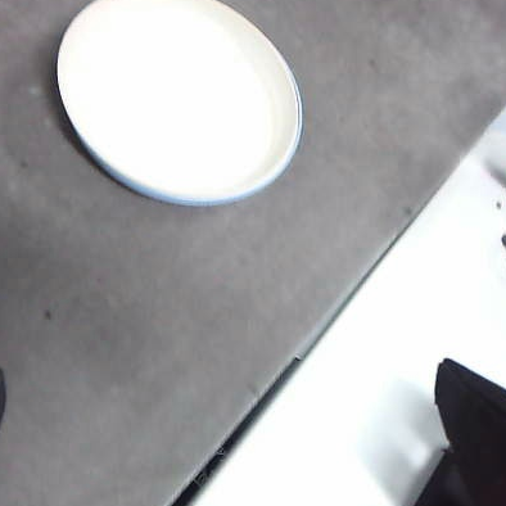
Input: Exceeds 10 centimetres in width: the white plate? (Y/N)
Output: Y
Input: The white plate — depth? No need to be exact. Say it as you would aloud.
Output: fifty-one centimetres
